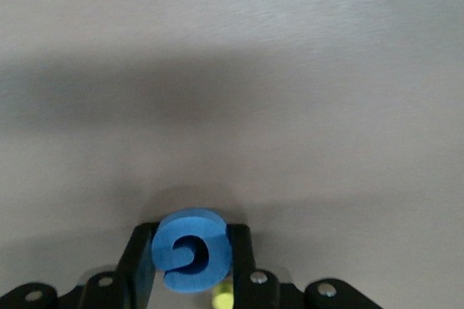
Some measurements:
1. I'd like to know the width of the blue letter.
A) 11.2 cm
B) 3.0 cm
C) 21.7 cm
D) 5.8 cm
B
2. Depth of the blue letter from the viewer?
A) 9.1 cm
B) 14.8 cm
B
